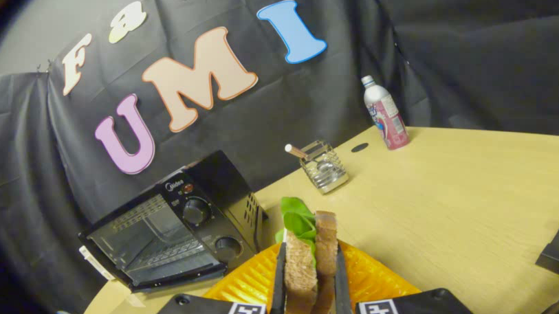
the orange plate located at (377,284) camera range: 0.082 m
point (276,183)/the wooden table located at (456,207) farther from lens: point (276,183)
larger camera distance point (476,260) or point (455,73): point (455,73)
which farther point (255,137) vs point (272,294): point (255,137)
point (464,207) distance from lens: 0.183 m
point-to-point distance point (276,183)–the orange plate located at (377,284): 0.677 m
estimated 3D distance, point (464,207) to the wooden table located at (456,207): 0.011 m
